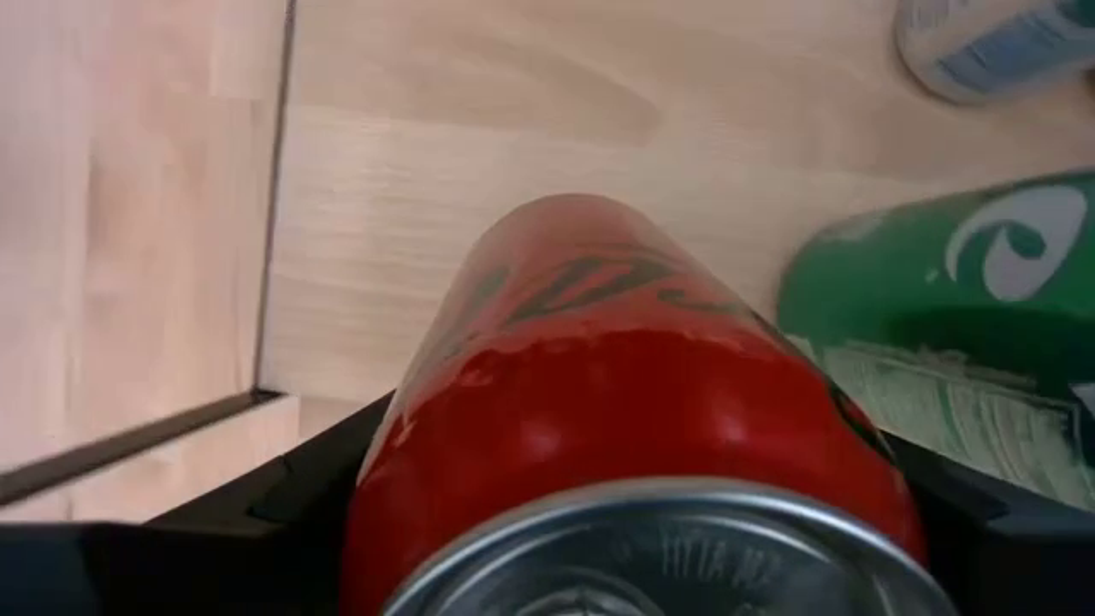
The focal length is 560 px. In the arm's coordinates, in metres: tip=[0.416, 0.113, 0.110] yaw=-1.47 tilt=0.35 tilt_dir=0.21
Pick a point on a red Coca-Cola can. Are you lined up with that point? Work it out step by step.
Red Coca-Cola can: pixel (625, 464)
Where the gripper would land: (597, 406)
Error right in the image ≈ -0.001 m
Error up in the image ≈ 0.004 m
Image right, in the arm's axes = (cos(yaw), sin(yaw)) = (cos(-1.47), sin(-1.47)) = (0.101, -0.995)
Image up, in the arm's axes = (-sin(yaw), cos(yaw)) = (0.995, 0.101)
Move = error right * image right + error up * image up = -0.001 * (0.101, -0.995) + 0.004 * (0.995, 0.101) = (0.004, 0.001) m
New position = tip + move = (0.416, 0.113) + (0.004, 0.001) = (0.420, 0.114) m
Length of the move = sqrt(0.004^2 + 0.001^2) = 0.004 m
Lined up (within 0.02 m)? 0.004 < 0.02, so yes
